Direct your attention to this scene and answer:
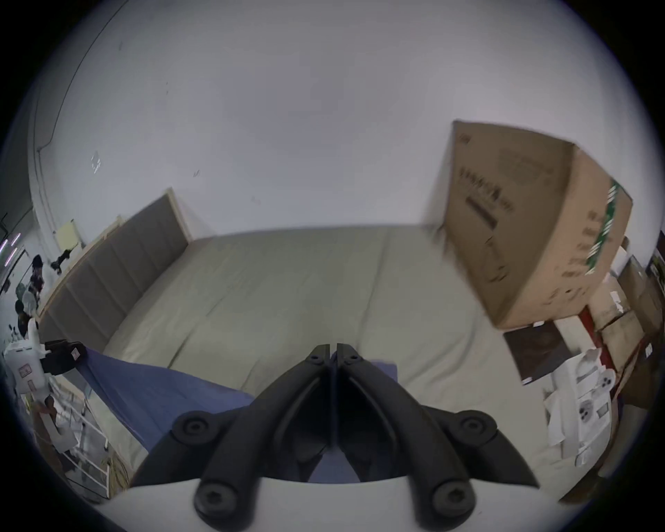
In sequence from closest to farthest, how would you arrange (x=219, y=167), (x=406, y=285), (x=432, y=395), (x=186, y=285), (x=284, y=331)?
1. (x=432, y=395)
2. (x=284, y=331)
3. (x=406, y=285)
4. (x=186, y=285)
5. (x=219, y=167)

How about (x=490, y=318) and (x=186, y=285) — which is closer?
(x=490, y=318)

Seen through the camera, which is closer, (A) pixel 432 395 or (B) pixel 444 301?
(A) pixel 432 395

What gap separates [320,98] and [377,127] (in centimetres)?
25.3

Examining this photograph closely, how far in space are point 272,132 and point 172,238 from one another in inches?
34.26

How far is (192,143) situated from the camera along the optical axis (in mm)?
709

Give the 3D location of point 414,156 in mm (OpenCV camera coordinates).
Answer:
(340, -460, 690)

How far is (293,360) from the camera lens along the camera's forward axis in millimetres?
417

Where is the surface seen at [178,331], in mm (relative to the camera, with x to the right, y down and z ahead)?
(-496, 212, 486)

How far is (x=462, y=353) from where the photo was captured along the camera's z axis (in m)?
0.370

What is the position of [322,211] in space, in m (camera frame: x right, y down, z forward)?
(-0.048, -0.260, 0.904)

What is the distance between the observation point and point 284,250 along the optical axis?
787mm

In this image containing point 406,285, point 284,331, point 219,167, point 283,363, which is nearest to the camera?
point 283,363

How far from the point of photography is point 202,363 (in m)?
0.406

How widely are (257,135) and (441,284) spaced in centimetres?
92.9

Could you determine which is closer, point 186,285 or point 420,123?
point 420,123

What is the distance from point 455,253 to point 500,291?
301 millimetres

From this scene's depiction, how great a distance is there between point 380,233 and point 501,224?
499mm

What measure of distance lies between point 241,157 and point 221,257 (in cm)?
47.4

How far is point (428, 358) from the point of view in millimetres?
381

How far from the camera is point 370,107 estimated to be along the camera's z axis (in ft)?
1.937

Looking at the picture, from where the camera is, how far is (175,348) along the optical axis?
437 mm

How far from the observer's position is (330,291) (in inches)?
22.85
